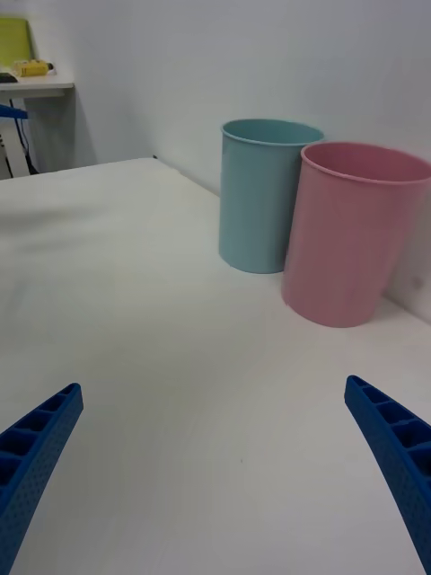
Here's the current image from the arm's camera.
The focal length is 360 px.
farther one between the surface at (259, 15) and the surface at (179, 336) = The surface at (259, 15)
farther one between the surface at (382, 490) and the surface at (312, 390) = The surface at (312, 390)
farther one between the surface at (234, 305) and the surface at (157, 557) = The surface at (234, 305)
the surface at (182, 456) distance from lens = 355 millimeters
